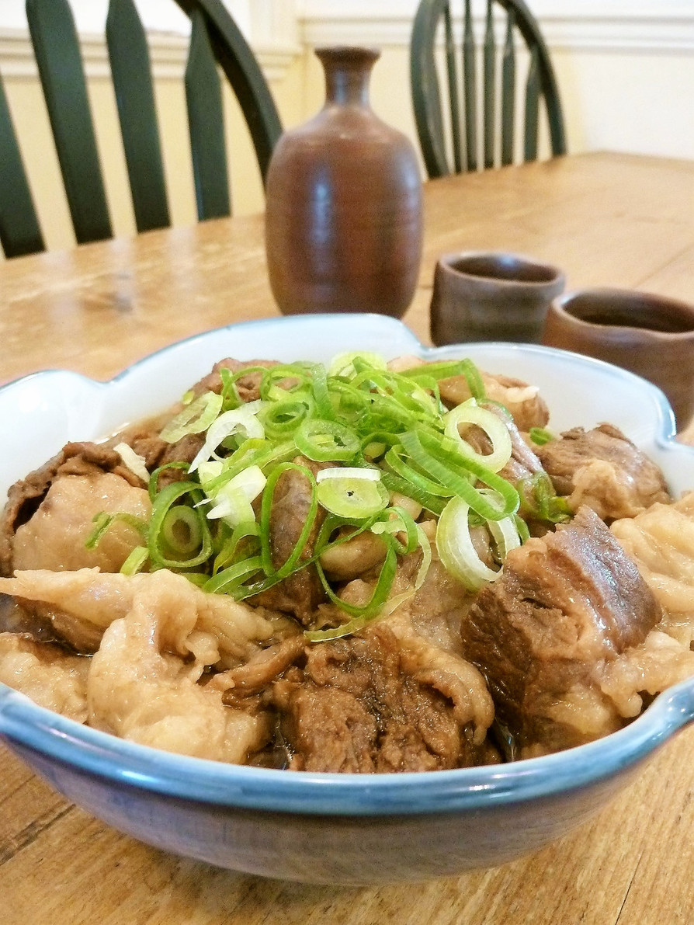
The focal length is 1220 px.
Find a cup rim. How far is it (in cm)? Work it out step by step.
Location: (500, 280)
Edge pixels: (437, 259), (564, 276)
Size in the image = sqrt((564 - 437)**2 + (276 - 259)**2) = 128 px
True size ~ 5.8 cm
Depth = focal length * true size / size in the image = 1220 * 5.8 / 128 = 55.3 cm
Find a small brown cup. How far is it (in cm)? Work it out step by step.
Location: (491, 297)
Edge pixels: (431, 305), (563, 287)
Size in the image = sqrt((563 - 431)**2 + (305 - 287)**2) = 133 px
True size ~ 5.8 cm
Depth = focal length * true size / size in the image = 1220 * 5.8 / 133 = 53.2 cm
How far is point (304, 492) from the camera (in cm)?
39.2
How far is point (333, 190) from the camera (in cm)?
53.6
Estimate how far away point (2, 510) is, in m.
0.41
